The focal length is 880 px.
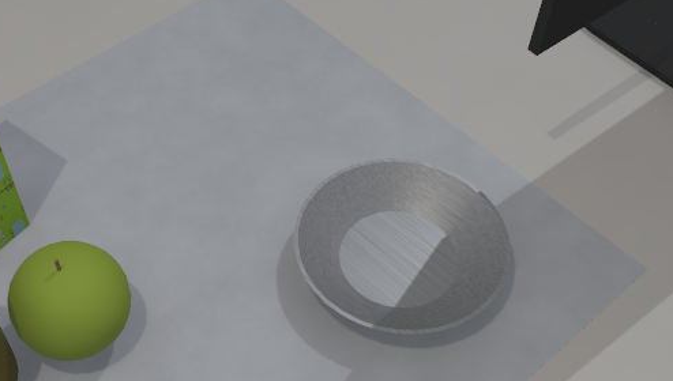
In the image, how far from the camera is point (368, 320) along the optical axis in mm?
561

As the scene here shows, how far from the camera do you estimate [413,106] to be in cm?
71.4

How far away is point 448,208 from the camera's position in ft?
2.085

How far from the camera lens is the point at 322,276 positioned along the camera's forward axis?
1.926 ft

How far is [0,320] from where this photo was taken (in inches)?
22.44

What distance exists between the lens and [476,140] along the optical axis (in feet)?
2.278

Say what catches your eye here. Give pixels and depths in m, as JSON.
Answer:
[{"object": "plate", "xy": [402, 246], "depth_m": 0.621}]

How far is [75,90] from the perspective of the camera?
0.707 meters

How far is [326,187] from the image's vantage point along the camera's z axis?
24.67 inches
